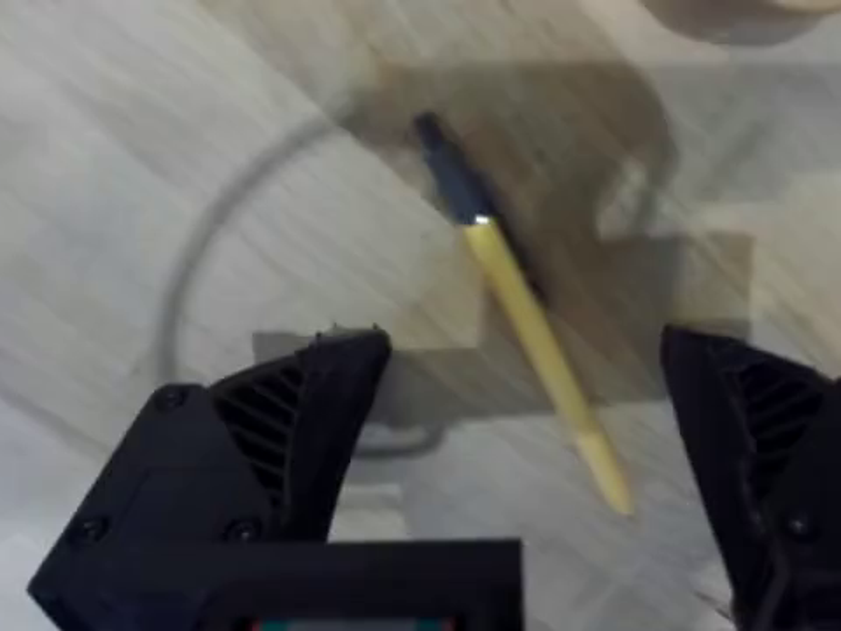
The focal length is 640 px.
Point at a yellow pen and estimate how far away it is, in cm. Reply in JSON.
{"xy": [531, 353], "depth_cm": 19.2}
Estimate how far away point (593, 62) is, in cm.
17.5
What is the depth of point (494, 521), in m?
0.22
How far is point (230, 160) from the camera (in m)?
0.18
